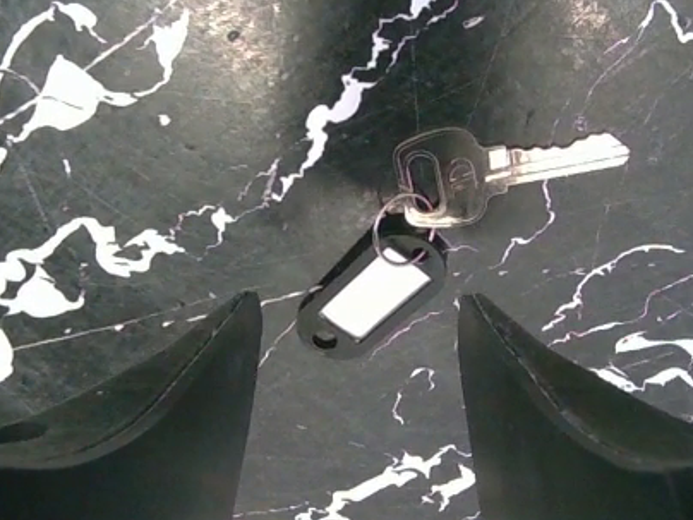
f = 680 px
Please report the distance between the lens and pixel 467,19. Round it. 5 inches
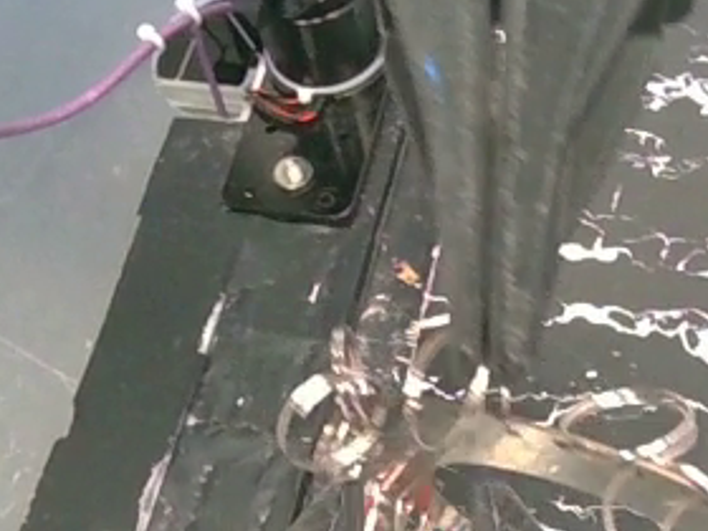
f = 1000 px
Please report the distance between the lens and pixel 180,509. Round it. 17 inches
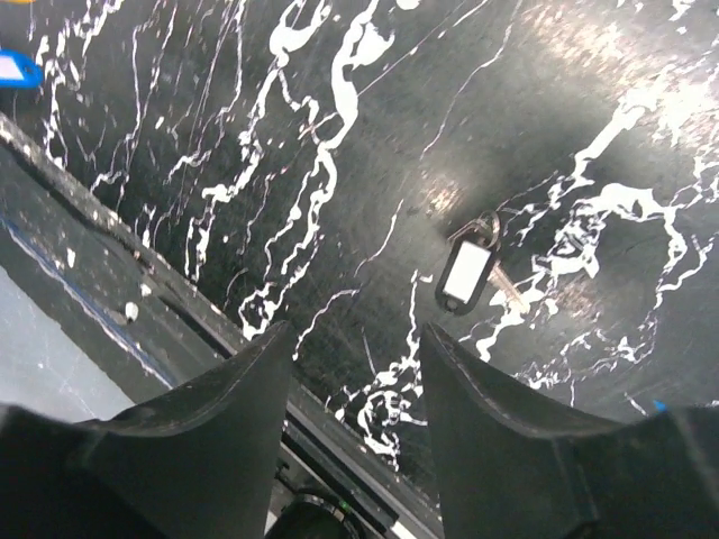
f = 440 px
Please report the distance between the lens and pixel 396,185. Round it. 9 inches
